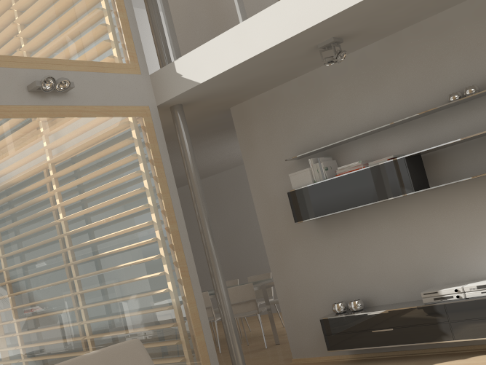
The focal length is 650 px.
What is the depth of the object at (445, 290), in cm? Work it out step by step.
Edge pixels: (421, 293), (464, 290)
Actual span ≈ 35.4 cm
Span in the image = √((464 − 421)² + (293 − 290)²) = 43 px
Depth = focal length × actual span ÷ span in the image = 650 × 35.4 ÷ 43 = 535.1 cm
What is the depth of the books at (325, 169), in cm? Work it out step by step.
Edge pixels: (324, 157), (328, 179)
Actual span ≈ 19.9 cm
Span in the image = √((328 − 324)² + (179 − 157)²) = 22 px
Depth = focal length × actual span ÷ span in the image = 650 × 19.9 ÷ 22 = 588.0 cm
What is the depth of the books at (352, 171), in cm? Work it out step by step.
Edge pixels: (336, 173), (365, 168)
Actual span ≈ 25.7 cm
Span in the image = √((365 − 336)² + (173 − 168)²) = 29 px
Depth = focal length × actual span ÷ span in the image = 650 × 25.7 ÷ 29 = 576.0 cm
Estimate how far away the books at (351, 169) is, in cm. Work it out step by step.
Edge pixels: (336, 174), (365, 166)
Actual span ≈ 26.4 cm
Span in the image = √((365 − 336)² + (174 − 166)²) = 30 px
Depth = focal length × actual span ÷ span in the image = 650 × 26.4 ÷ 30 = 572.0 cm
